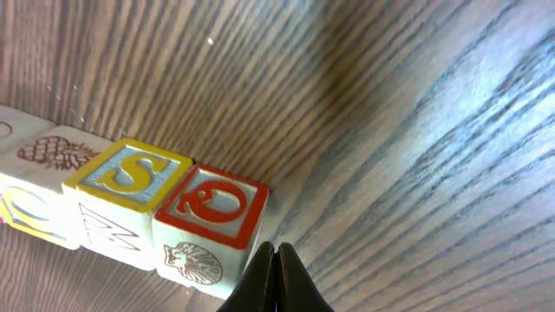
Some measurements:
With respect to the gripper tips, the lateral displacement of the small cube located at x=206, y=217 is 2.1 cm to the left.
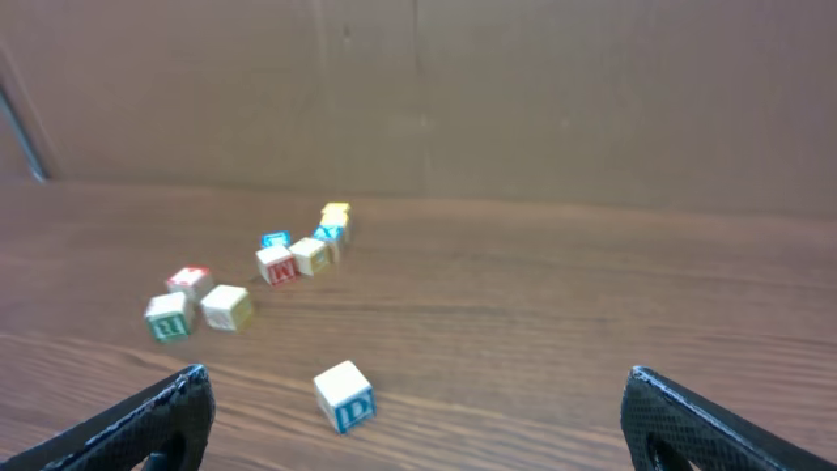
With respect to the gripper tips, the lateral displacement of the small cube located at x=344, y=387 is 4.9 cm to the left.
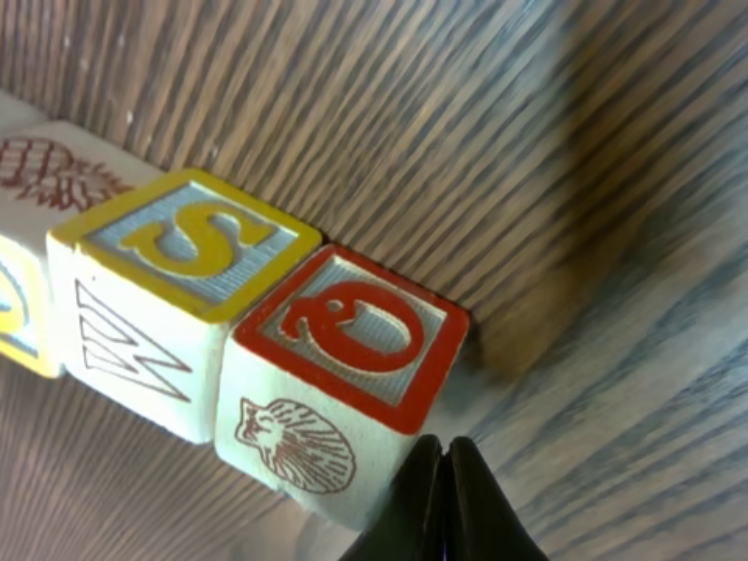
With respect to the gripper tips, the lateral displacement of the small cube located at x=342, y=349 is 1.5 cm to the left.
